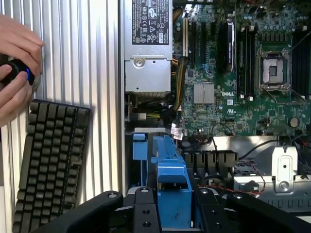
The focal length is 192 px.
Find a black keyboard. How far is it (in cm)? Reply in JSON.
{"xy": [46, 165], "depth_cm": 40.5}
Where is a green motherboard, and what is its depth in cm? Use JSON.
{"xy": [243, 87], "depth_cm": 39.7}
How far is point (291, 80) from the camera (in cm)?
42.2
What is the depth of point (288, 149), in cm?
34.5
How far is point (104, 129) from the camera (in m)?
0.436
